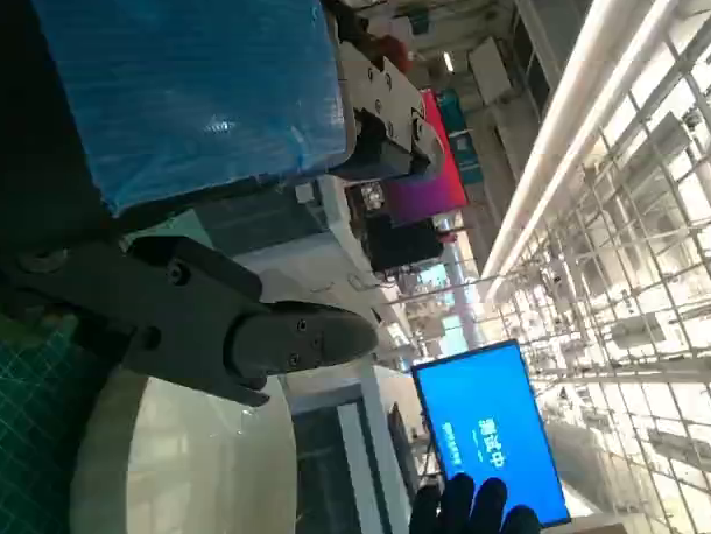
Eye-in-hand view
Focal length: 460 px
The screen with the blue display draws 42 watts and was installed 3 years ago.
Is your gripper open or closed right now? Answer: It looks open, with a gap between its two jaws.
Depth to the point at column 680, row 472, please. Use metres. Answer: Around 4.28 m.
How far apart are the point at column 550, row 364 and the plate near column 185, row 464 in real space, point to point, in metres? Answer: Around 5.98 m.
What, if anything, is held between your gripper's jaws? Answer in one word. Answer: Nothing
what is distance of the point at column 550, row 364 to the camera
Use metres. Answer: Around 5.65 m.
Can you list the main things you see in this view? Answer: I see dark gripper parts, a blue plastic-covered surface, a rounded white object, a green gridded mat, lit screens, dark fingertips and a ceiling with a metal grid and bright lights.
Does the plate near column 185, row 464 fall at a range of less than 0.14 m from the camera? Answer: No.
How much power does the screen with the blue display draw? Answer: It draws 42 watts.
